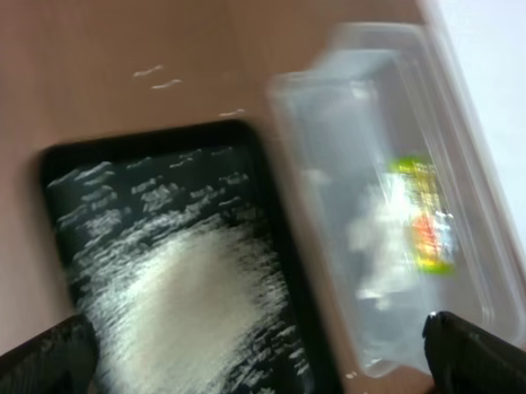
Input: Is the gripper going to be short of the black tray at (143, 157) even after moving 100 millimeters in the direction it points? Answer in JSON.
Output: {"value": true}
Input: how far sideways is the black tray at (143, 157) from the tool tip
Report lengths in millimeters. Answer in JSON. Use signs: + is left.
Output: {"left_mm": 94}
